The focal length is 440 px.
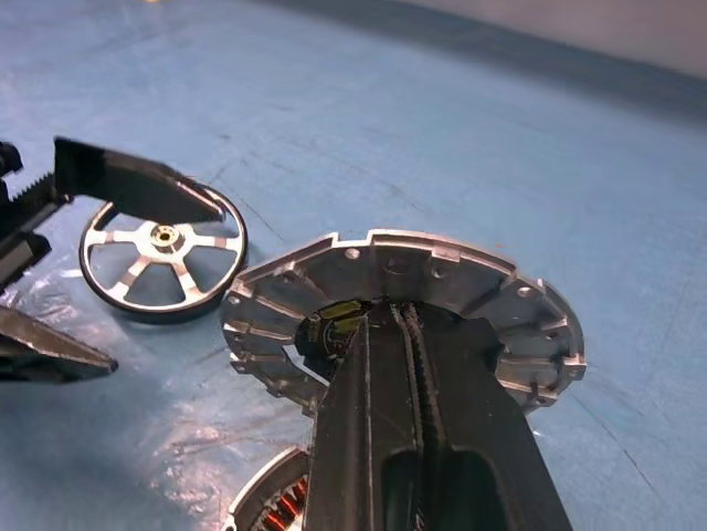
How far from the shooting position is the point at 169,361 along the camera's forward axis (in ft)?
0.69

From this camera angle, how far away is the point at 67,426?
18.5 cm

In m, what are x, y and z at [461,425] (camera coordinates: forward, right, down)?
(0.062, 0.016, 0.023)

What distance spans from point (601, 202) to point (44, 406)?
34.5 cm

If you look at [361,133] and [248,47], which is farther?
[248,47]

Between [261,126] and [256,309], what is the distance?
0.973 feet

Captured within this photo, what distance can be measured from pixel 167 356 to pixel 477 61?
16.79 inches

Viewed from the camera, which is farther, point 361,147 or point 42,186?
point 361,147

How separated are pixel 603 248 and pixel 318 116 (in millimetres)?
245

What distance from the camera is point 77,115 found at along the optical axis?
364 millimetres

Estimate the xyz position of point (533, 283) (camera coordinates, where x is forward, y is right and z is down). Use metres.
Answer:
(0.086, 0.037, 0.003)

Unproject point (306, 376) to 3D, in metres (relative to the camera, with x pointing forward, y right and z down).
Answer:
(0.123, -0.012, 0.031)

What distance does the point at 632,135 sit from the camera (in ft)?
1.18

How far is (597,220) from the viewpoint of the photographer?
286 mm

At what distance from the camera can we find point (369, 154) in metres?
0.34

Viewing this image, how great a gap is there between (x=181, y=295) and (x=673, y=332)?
0.847 feet

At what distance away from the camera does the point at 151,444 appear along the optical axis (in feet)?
0.60

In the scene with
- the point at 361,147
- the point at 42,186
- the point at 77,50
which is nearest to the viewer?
the point at 42,186

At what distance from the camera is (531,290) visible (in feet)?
0.28

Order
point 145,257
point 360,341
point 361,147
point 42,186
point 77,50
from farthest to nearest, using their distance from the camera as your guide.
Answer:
point 77,50, point 361,147, point 145,257, point 42,186, point 360,341

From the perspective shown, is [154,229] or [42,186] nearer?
[42,186]

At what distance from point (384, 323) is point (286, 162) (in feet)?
0.87

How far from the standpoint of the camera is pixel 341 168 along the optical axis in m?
0.33
